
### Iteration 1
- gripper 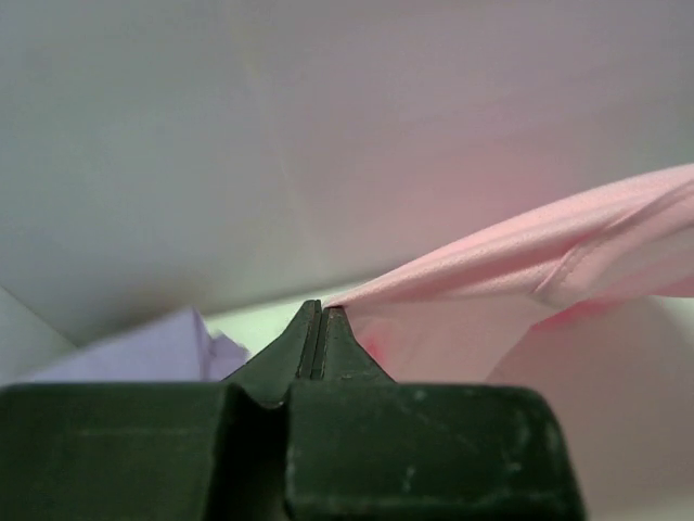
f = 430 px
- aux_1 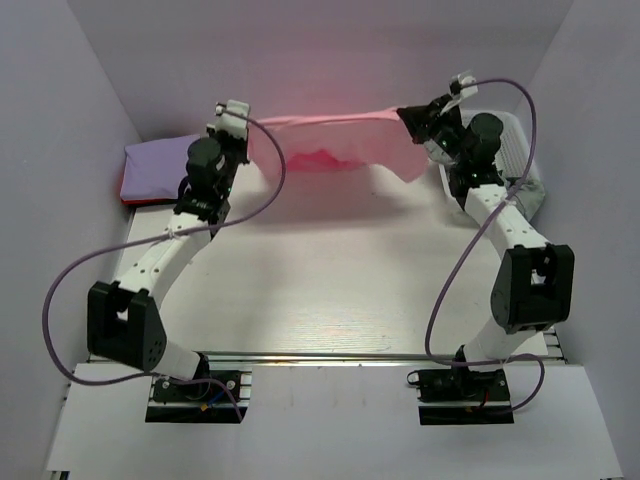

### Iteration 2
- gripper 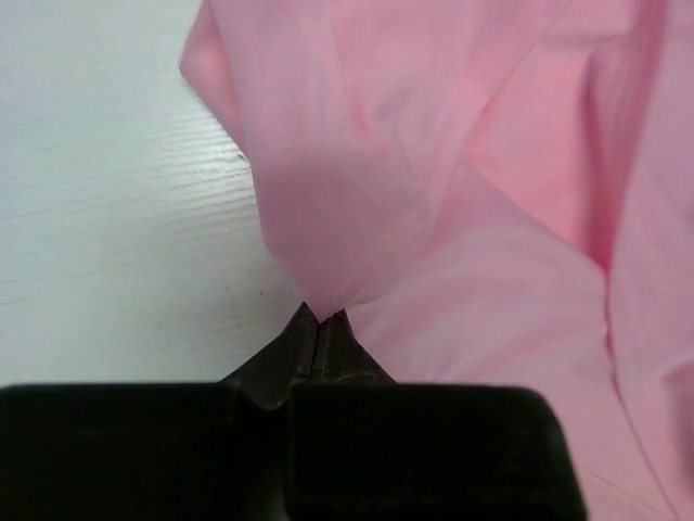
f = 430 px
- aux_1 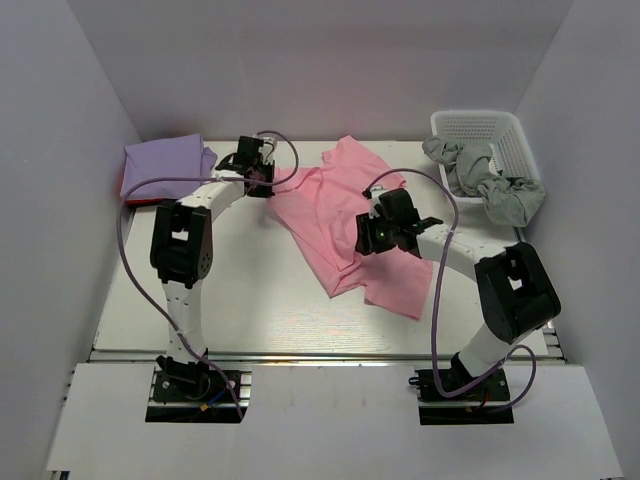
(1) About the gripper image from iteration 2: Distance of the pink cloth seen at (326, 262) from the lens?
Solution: 190 millimeters.
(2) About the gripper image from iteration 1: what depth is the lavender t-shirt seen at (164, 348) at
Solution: 483 millimeters.
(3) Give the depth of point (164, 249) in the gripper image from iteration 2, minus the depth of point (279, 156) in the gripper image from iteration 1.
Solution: -260 millimeters.
